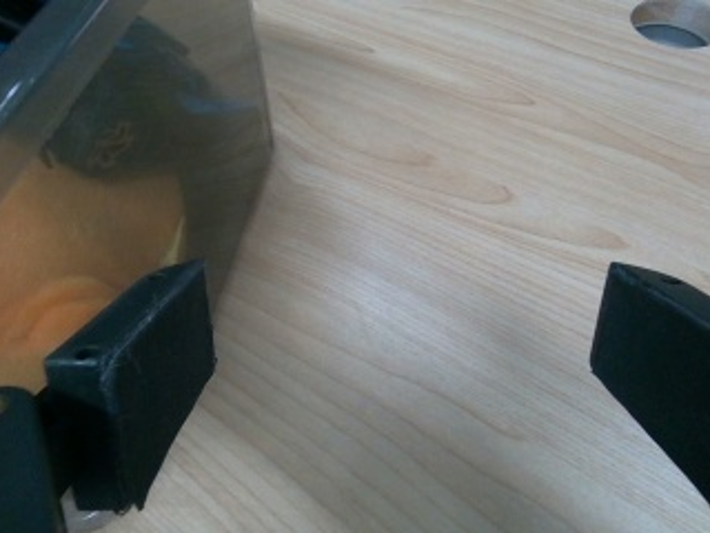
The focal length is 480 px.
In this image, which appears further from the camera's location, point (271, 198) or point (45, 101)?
point (271, 198)

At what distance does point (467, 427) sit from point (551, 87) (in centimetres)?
18.5

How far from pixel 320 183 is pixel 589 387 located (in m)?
0.143

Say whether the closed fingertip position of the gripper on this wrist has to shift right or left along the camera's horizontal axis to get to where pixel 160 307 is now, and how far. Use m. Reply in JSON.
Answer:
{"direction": "left", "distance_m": 0.040}

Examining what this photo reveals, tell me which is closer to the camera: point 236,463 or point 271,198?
point 236,463

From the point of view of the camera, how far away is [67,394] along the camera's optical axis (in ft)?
0.207

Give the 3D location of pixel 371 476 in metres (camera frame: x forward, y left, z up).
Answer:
(0.161, -0.006, -0.070)

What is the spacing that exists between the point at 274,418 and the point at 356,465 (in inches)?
1.33

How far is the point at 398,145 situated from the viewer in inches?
9.48

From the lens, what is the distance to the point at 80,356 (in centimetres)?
6.4

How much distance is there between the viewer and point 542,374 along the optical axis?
0.571 ft

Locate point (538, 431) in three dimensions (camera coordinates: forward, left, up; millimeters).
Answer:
(164, -62, -56)

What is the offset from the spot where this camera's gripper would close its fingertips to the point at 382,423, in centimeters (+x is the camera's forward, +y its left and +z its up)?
(5.7, -0.1, -4.9)

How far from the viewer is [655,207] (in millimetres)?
208

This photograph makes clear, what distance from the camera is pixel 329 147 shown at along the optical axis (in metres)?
0.244

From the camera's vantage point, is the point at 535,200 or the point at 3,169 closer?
the point at 3,169

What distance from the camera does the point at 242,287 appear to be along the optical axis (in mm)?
205

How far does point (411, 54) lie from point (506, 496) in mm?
233

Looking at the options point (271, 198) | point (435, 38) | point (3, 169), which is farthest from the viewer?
point (435, 38)

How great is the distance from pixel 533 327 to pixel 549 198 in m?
0.065

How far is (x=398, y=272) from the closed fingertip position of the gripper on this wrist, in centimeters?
9.0

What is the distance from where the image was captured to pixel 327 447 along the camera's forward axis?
0.167m

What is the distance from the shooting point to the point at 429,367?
17.9cm

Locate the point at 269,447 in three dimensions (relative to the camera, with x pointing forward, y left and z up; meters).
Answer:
(0.169, 0.030, -0.063)

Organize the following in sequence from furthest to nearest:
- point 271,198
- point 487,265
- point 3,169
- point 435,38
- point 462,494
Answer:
point 435,38 → point 271,198 → point 487,265 → point 462,494 → point 3,169

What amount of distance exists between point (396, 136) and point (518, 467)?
16.1 centimetres

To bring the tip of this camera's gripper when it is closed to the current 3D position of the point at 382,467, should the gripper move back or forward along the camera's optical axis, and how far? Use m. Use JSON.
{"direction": "forward", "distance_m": 0.050}
